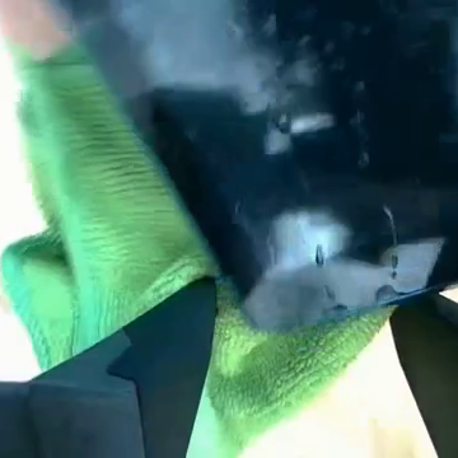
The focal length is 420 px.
You point straight at the green fabric @ (90,272) after moving 6.0 centimeters left and 0.5 centimeters up.
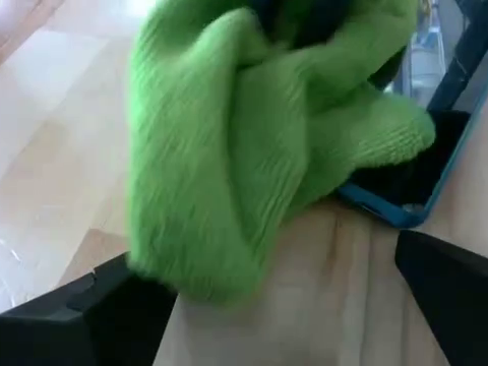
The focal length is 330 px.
You point straight at the green cloth @ (262,118) after moving 1.0 centimeters left and 4.2 centimeters up.
